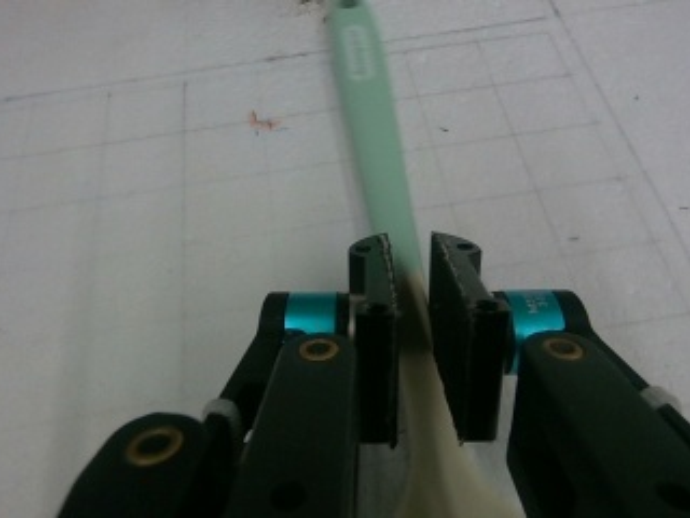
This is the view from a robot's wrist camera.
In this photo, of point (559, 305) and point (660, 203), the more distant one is point (660, 203).
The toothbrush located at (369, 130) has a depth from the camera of 13.5 centimeters.
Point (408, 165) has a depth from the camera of 13.2 centimeters.
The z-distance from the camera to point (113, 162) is 14.0 centimeters.
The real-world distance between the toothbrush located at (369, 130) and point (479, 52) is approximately 5.0 centimeters.
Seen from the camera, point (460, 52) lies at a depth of 15.2 centimeters.
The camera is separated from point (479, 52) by 15.1 centimeters.
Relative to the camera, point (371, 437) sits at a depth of 7.8 centimeters.
